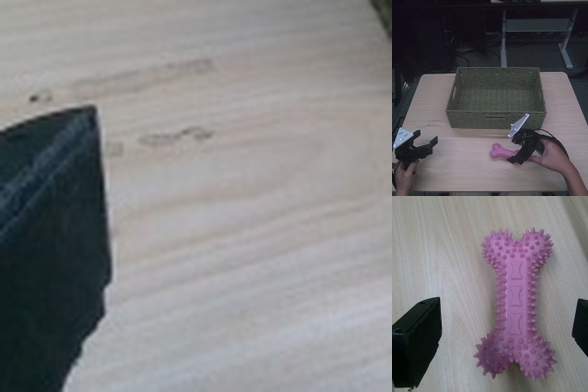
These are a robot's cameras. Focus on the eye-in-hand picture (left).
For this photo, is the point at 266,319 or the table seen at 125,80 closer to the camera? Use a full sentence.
Between the table seen at 125,80 and the point at 266,319, the nearer to the camera turns out to be the point at 266,319.
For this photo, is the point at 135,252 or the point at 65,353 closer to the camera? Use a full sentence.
Between the point at 65,353 and the point at 135,252, the nearer to the camera turns out to be the point at 65,353.
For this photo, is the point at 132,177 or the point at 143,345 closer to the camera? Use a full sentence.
Between the point at 143,345 and the point at 132,177, the nearer to the camera turns out to be the point at 143,345.
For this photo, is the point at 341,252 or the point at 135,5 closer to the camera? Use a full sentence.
Between the point at 135,5 and the point at 341,252, the nearer to the camera turns out to be the point at 341,252.
